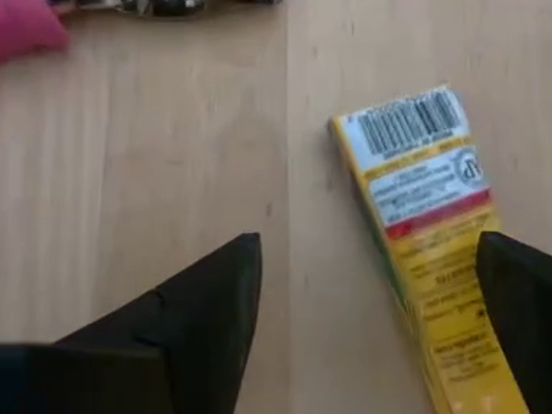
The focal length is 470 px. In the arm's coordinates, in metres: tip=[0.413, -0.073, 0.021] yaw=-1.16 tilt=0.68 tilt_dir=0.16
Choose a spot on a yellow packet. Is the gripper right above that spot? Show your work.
Yellow packet: at (403, 140)
Spot straight below the gripper: (351, 259)
Offset right in the image ≈ 0.008 m
Offset up in the image ≈ 0.027 m
Image right, in the arm's axes = (cos(yaw), sin(yaw)) = (cos(-1.16), sin(-1.16)) = (0.399, -0.917)
Image up, in the arm's axes = (-sin(yaw), cos(yaw)) = (0.917, 0.399)
Move = offset right · image right + offset up · image up = 0.008 · (0.399, -0.917) + 0.027 · (0.917, 0.399) = (0.028, 0.003) m
New position = tip + move = (0.413, -0.073) + (0.028, 0.003) = (0.441, -0.070) m
Distance to move = √(0.028² + 0.003²) = 0.028 m
Lined up (within 0.02 m)? 0.028 ≥ 0.02, so no
